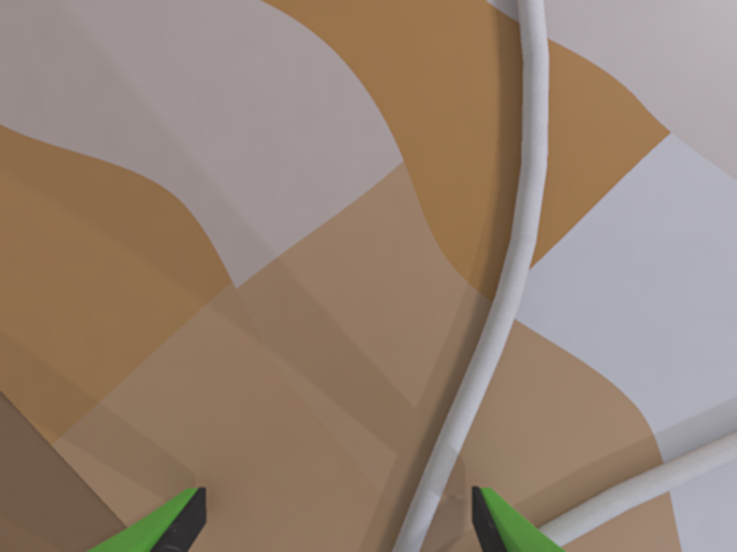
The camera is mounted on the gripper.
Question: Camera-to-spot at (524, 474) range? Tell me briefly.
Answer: It's about 5.7 in away.

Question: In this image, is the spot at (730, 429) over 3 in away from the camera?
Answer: yes

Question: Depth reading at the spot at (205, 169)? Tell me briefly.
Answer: Estimated at 5.6 in.

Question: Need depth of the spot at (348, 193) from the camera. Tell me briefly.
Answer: It's roughly 5.6 in from the lens.

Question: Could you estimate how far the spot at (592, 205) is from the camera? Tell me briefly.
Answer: Approximately 5.6 in.

